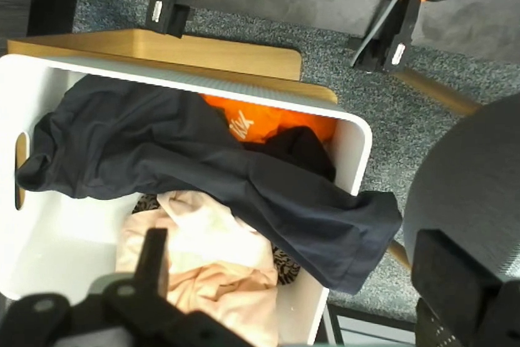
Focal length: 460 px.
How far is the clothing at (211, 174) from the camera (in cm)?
52.3
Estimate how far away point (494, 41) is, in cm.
44.7
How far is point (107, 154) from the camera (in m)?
0.545
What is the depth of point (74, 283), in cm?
61.0
